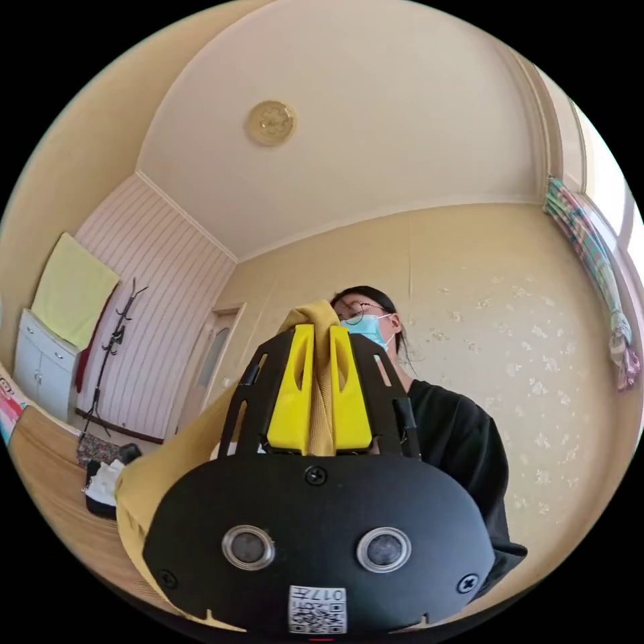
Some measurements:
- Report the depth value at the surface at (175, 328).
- 1841 millimetres
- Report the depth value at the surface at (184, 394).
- 1868 millimetres
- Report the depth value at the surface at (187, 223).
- 1907 millimetres
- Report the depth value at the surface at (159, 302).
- 1679 millimetres
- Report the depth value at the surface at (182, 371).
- 1886 millimetres
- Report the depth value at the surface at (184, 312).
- 1948 millimetres
